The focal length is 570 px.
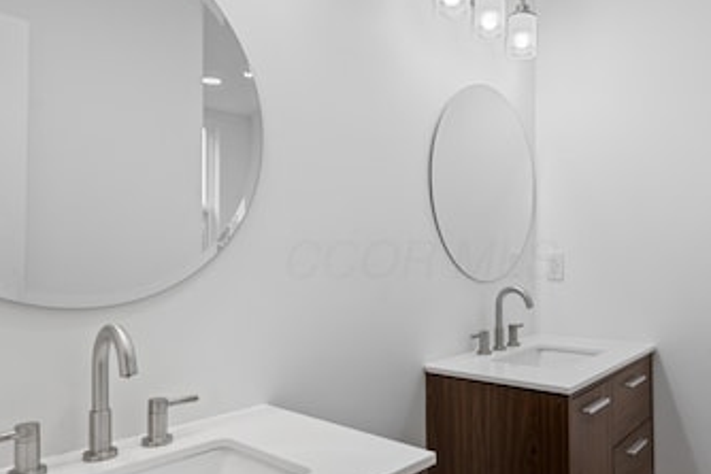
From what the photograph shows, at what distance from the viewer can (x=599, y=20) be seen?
2396 millimetres

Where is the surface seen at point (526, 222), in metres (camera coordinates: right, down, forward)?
(0.78, -0.06, 2.47)

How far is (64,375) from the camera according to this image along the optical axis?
1147mm

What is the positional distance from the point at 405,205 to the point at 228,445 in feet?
3.23

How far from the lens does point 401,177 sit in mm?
1892

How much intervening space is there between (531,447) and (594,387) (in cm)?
28

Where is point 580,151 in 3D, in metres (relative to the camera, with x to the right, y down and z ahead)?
(1.01, -0.38, 2.44)

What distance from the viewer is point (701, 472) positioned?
2018mm

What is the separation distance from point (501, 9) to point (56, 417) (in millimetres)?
1844

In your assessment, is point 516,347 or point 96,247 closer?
point 96,247

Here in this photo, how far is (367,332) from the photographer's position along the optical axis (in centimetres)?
174

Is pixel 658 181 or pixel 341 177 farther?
pixel 658 181

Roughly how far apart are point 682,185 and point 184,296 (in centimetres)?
188

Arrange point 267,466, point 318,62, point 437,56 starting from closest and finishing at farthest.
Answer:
point 267,466 → point 318,62 → point 437,56

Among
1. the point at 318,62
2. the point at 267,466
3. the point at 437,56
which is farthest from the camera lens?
the point at 437,56

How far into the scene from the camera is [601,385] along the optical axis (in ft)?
5.64

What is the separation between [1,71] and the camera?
1.11m

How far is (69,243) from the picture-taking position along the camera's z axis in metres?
1.18

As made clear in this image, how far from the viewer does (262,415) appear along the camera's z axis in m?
1.38

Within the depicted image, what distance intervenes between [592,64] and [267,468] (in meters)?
2.14

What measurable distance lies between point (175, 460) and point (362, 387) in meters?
0.68

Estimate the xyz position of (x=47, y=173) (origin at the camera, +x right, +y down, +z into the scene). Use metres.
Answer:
(-0.57, -0.12, 1.16)

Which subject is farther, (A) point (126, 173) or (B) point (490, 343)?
(B) point (490, 343)
